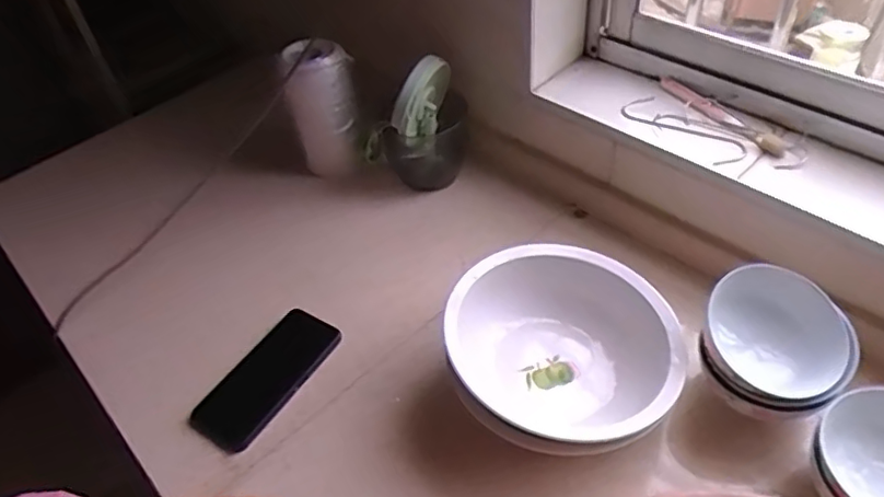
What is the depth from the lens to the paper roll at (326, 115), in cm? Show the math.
Opposite edges: (314, 39), (332, 177)
Actual size across the line of sight: about 19.8 cm
Size in pixels = sqrt((332 - 314)^2 + (177 - 39)^2) = 139 px
Focal length: about 630 px
Depth = focal length * actual size / size in pixels = 630 * 19.8 / 139 = 89.7 cm
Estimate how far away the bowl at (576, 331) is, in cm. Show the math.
Opposite edges: (444, 350), (686, 350)
Actual size across the line of sight: about 24.3 cm
Size in pixels = 686 - 444 = 242 px
Depth = focal length * actual size / size in pixels = 630 * 24.3 / 242 = 63.3 cm
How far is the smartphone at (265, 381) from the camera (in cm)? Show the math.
Opposite edges: (320, 319), (209, 440)
Actual size across the line of sight: about 18.3 cm
Size in pixels = sqrt((320 - 209)^2 + (440 - 319)^2) = 164 px
Depth = focal length * actual size / size in pixels = 630 * 18.3 / 164 = 70.3 cm
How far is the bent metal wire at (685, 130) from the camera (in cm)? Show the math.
Opposite edges: (629, 101), (742, 160)
Actual size across the line of sight: about 15.2 cm
Size in pixels = sqrt((742 - 629)^2 + (160 - 101)^2) = 127 px
Depth = focal length * actual size / size in pixels = 630 * 15.2 / 127 = 75.4 cm
